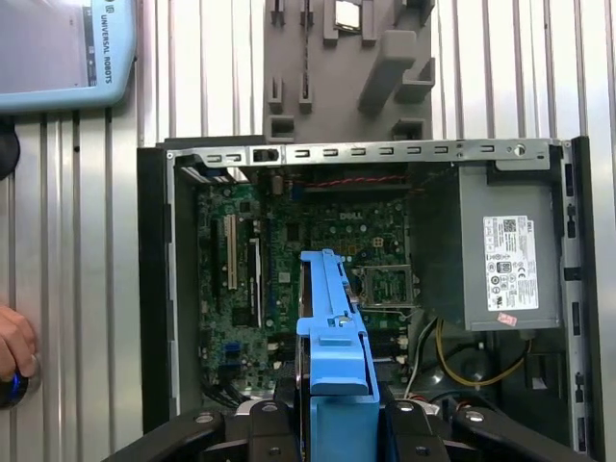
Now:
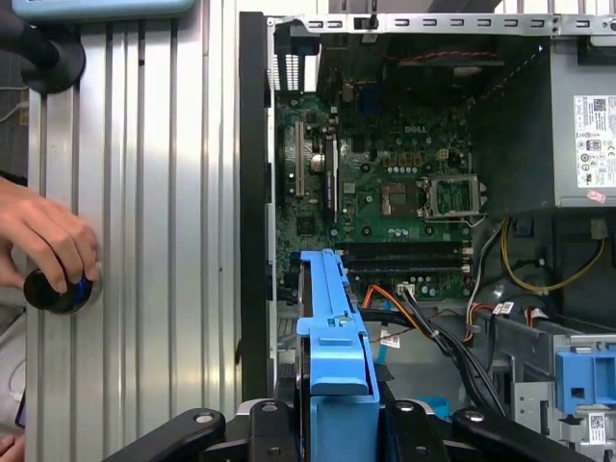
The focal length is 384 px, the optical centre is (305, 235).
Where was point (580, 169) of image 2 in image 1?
[491, 292]
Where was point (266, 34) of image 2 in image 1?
[165, 167]
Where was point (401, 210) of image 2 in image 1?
hidden
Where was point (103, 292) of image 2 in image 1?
[42, 381]
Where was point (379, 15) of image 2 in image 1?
[279, 147]
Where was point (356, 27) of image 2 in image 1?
[256, 159]
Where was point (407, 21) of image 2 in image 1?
[307, 152]
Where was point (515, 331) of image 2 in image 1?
hidden
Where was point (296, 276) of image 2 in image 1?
[231, 370]
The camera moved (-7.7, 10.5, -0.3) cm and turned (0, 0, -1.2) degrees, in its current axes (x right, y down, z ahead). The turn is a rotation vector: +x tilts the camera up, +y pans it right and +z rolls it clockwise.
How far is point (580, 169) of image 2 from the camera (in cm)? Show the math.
Match in image 1: (491, 292)
Lens distortion: small
With the camera's turn undone = (491, 292) rotated by (0, 0, 1.2) degrees = (490, 296)
Disparity in y = 296 - 169 = 127 px
Pixels from centre = 296 - 235 = 61 px
Depth = (focal length * move down - pixels from centre * move ahead) / disparity = (384 * 10.5 - 61 * (-0.3)) / 127 = (4032 - (-18.3)) / 127 = 4050.3 / 127 = 31.9 cm
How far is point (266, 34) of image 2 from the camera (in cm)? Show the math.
Match in image 1: (165, 167)
Lens distortion: small
With the camera's turn undone = (165, 167) rotated by (0, 0, 1.2) degrees = (166, 164)
Disparity in y = 164 - 34 = 130 px
Pixels from centre = 164 - 235 = -71 px
Depth = (focal length * move down - pixels from centre * move ahead) / disparity = (384 * 10.5 - (-71) * (-0.3)) / 130 = (4032 - 21.3) / 130 = 4010.7 / 130 = 30.9 cm
